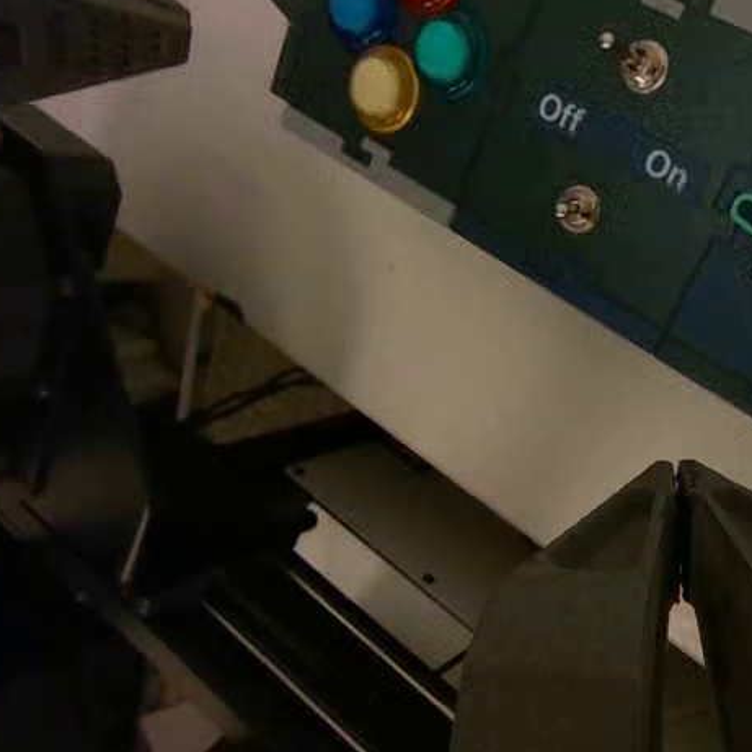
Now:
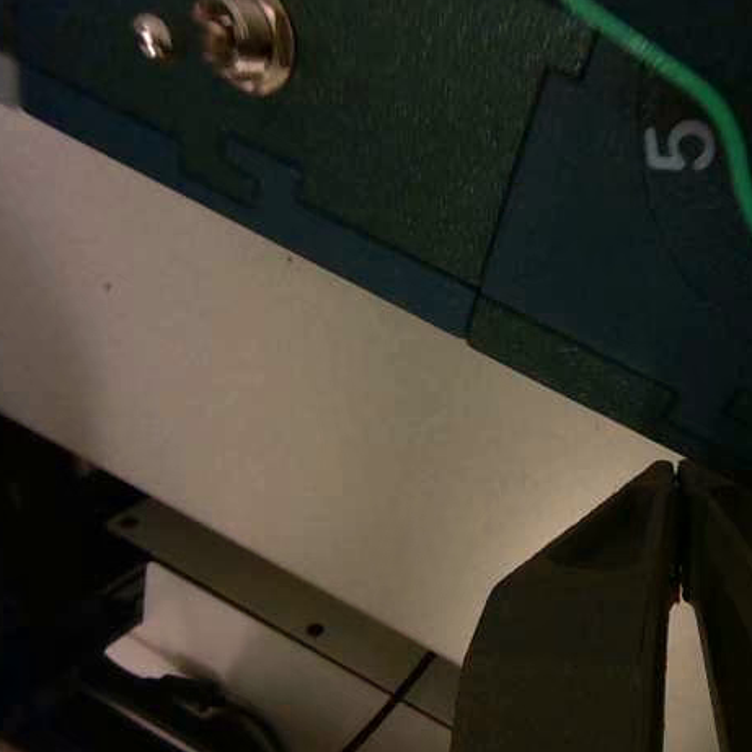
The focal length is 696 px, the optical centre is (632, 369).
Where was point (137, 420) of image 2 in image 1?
[380, 359]
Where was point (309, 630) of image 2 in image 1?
[424, 577]
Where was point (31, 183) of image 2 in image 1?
[361, 194]
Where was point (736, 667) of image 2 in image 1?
on the gripper
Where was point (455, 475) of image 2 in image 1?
[605, 412]
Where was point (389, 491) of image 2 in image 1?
[553, 422]
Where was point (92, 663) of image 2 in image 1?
[283, 549]
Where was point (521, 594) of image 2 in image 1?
on the gripper
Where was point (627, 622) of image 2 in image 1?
on the gripper
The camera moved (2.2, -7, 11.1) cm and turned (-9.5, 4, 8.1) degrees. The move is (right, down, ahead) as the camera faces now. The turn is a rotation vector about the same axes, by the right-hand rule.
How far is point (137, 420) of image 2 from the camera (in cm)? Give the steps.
In image 1: (380, 359)
Lens distortion: small
With the camera's turn undone = (380, 359) rotated by (9.5, -4, -8.1) degrees = (313, 282)
Parallax in x = 313 − 137 = 176 px
Pixels from centre = 313 − 632 = -319 px
Depth = (focal length × move right − pixels from centre × move ahead) / parallax = (696 × 2.2 − (-319) × 11.1) / 176 = (1531.2 − (-3540.9)) / 176 = 5072.1 / 176 = 28.8 cm
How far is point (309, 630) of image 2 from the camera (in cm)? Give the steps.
In image 1: (424, 577)
Lens distortion: small
With the camera's turn undone = (424, 577) rotated by (9.5, -4, -8.1) degrees = (402, 489)
Parallax in y = 489 − 630 = -141 px
Pixels from centre = 489 − 369 = 120 px
Depth = (focal length × move down − pixels from centre × move ahead) / parallax = (696 × (-7) − 120 × 11.1) / (-141) = (-4872 − 1332) / (-141) = -6204 / (-141) = 44.0 cm
